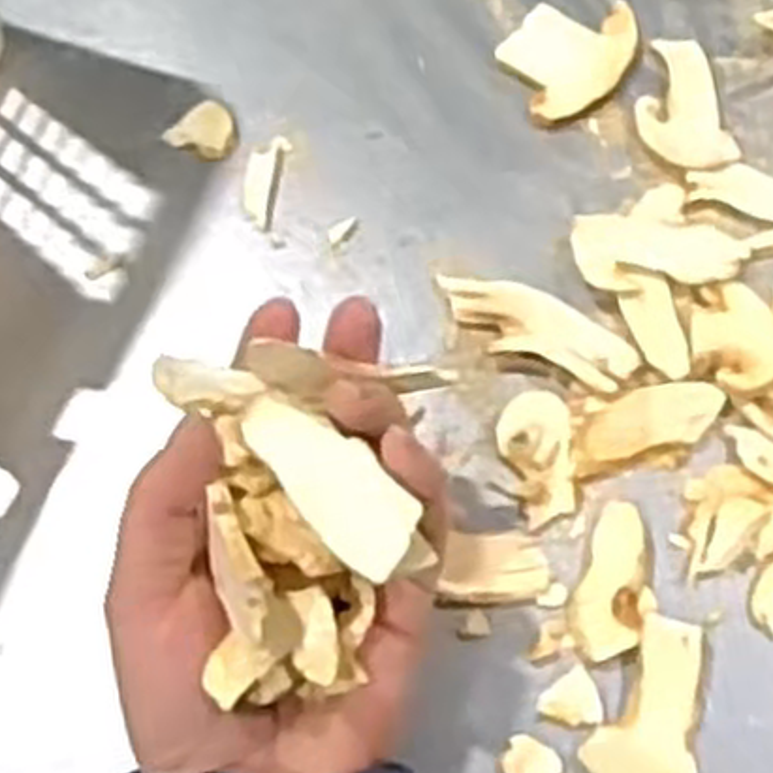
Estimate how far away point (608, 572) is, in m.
0.41
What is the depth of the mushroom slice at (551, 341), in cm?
44.7
